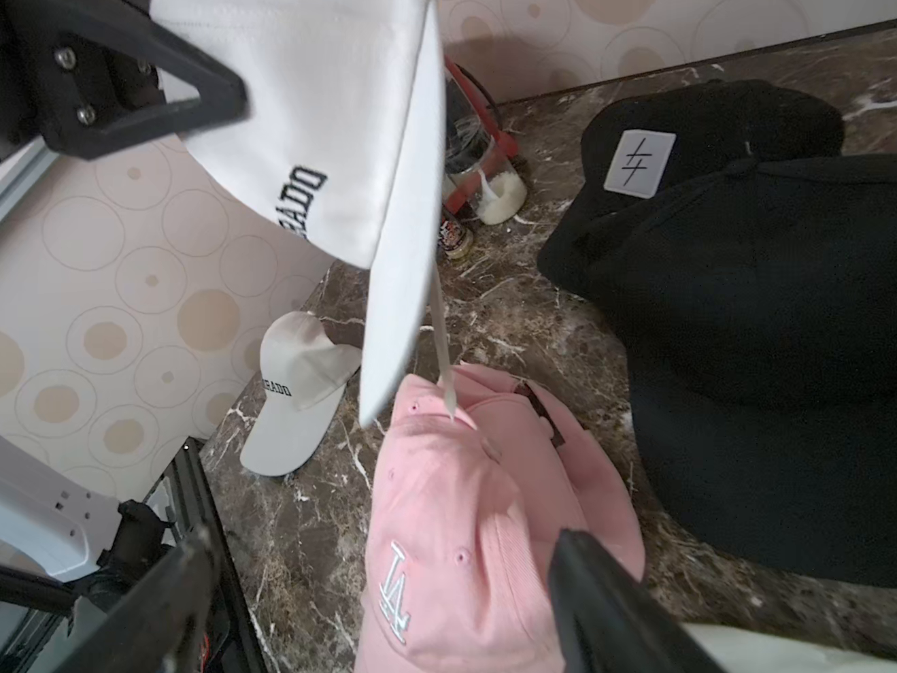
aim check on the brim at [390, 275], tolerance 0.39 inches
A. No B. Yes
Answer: A
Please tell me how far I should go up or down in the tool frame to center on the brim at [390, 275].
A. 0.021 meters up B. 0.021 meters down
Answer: A
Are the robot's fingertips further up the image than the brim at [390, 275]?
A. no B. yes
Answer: A
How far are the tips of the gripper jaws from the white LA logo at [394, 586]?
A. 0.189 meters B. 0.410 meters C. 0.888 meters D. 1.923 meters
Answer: A
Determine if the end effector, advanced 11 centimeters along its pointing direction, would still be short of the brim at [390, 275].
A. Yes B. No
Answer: B
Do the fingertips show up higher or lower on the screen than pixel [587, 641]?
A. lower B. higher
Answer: B
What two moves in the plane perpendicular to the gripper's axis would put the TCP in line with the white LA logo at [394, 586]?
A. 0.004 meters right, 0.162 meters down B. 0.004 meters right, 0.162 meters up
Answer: A
